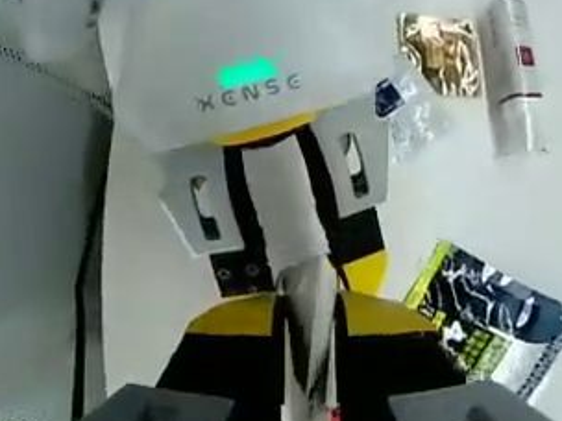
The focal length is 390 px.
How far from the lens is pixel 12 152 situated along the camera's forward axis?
0.833ft

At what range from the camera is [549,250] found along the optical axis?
9.84 inches

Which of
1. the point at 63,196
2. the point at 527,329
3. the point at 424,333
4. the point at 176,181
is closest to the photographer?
the point at 424,333

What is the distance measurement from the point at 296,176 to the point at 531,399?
0.270 meters

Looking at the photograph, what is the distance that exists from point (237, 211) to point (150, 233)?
0.142 m

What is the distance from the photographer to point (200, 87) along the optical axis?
6.4cm

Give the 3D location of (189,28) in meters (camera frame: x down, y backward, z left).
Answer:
(-0.030, -0.060, 0.016)

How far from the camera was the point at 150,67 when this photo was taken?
0.206 ft

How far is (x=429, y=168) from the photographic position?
10.08 inches

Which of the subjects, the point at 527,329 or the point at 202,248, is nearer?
the point at 202,248

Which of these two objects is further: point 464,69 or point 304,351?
point 464,69

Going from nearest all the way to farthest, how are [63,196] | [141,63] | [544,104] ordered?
[141,63]
[544,104]
[63,196]

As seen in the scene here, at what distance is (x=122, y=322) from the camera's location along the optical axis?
27.2 cm

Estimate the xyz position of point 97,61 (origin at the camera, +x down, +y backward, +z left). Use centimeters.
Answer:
(-11.2, -27.5, 15.2)

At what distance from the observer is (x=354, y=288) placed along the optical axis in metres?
0.175

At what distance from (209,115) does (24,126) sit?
0.282 meters

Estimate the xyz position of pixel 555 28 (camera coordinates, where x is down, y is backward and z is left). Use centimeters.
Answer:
(-14.3, -24.6, -23.5)

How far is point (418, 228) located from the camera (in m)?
0.257

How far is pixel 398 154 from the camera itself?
257 millimetres

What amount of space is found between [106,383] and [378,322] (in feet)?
0.897

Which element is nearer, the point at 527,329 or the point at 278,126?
the point at 278,126

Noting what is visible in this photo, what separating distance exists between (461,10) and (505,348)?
26.6 cm
